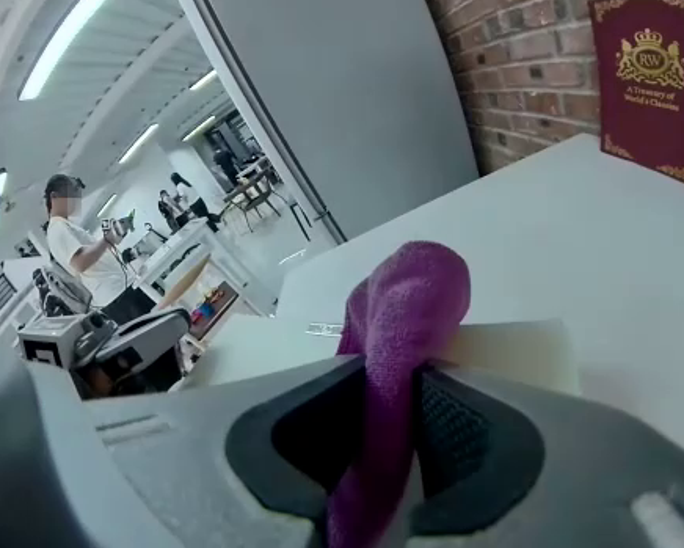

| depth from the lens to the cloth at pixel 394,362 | 9cm |
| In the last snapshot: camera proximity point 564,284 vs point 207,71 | point 564,284 |
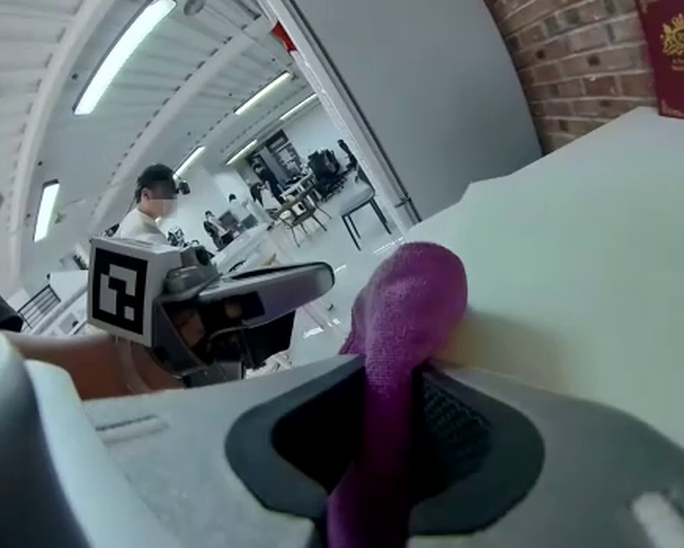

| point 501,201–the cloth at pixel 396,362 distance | 32cm |
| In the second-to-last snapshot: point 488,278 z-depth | 20cm |
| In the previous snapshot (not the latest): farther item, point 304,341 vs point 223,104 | point 223,104 |
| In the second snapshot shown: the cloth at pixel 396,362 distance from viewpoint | 9cm |
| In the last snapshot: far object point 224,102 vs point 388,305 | point 224,102 |
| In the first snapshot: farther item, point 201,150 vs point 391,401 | point 201,150 |
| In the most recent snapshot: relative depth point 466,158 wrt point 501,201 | 30cm |
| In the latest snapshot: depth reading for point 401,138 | 59cm |
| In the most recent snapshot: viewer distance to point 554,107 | 42cm |
